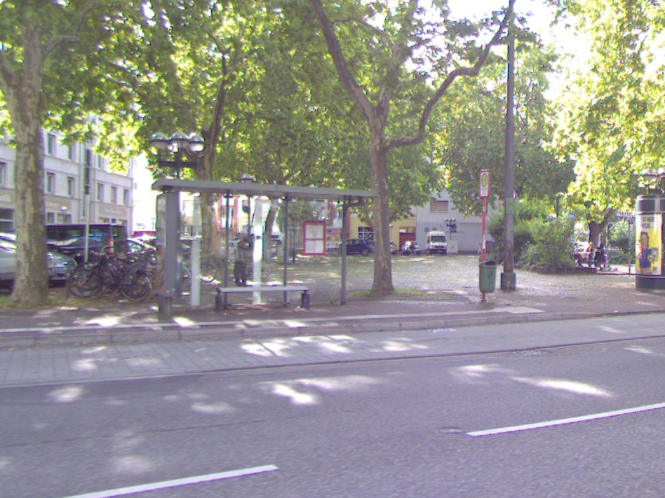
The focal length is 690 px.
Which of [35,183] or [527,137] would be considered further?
[527,137]

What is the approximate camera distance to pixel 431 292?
17.1 metres

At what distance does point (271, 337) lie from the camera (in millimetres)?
11388

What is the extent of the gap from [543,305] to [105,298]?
31.6 feet

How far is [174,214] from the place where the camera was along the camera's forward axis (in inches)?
537

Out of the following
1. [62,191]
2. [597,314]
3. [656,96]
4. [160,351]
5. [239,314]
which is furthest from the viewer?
[62,191]

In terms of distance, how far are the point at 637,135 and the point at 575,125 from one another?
501cm

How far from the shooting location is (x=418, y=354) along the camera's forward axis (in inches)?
377

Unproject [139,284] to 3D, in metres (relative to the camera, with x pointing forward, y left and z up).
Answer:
(17.94, 4.54, -0.82)

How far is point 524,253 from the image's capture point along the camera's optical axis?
3099 cm

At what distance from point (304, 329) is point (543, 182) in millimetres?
56806

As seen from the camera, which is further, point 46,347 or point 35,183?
point 35,183

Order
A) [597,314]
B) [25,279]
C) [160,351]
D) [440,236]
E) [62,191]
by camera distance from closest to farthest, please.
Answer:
[160,351]
[597,314]
[25,279]
[62,191]
[440,236]

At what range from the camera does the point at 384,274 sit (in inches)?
718

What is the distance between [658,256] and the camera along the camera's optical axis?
61.3 feet

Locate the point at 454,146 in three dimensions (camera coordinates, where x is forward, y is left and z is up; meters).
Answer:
(67.49, -12.22, 9.81)

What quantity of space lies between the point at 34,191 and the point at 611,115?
2181 centimetres

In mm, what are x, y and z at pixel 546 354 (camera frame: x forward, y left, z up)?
(9154, -2926, -1407)

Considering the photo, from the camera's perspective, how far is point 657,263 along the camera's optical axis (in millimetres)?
18816

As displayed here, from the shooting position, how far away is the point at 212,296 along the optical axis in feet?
48.6

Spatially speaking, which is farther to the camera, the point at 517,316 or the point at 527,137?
the point at 527,137

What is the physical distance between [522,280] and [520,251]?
10.7 m

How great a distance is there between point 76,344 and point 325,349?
3.61 metres
